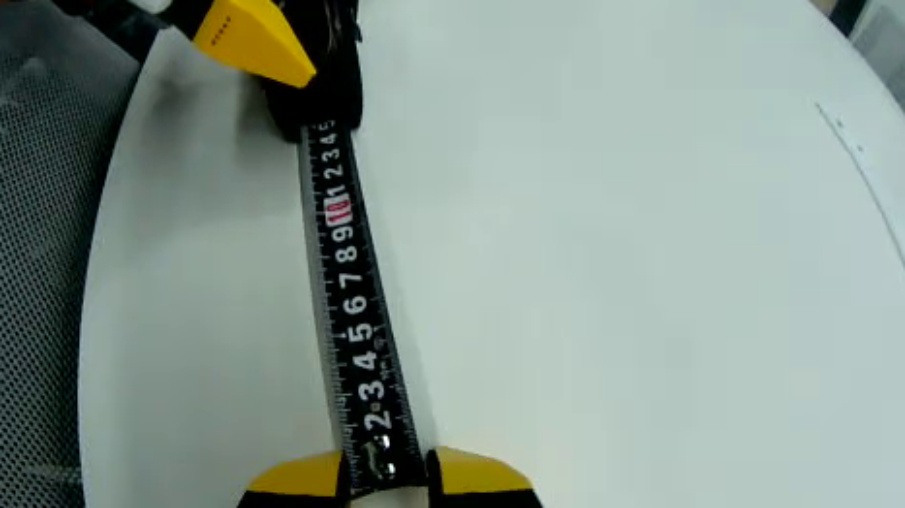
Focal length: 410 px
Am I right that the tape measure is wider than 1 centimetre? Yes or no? yes
